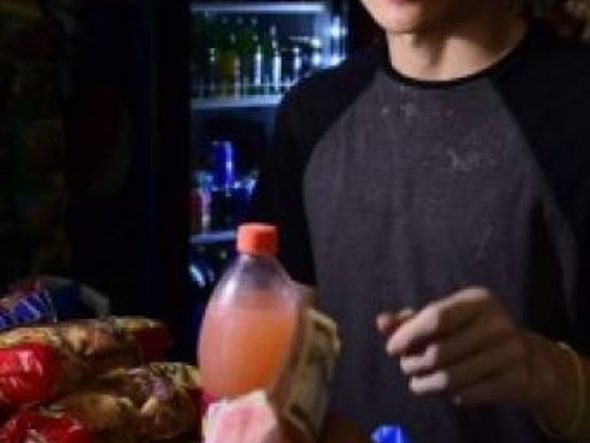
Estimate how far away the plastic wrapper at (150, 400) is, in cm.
201.0
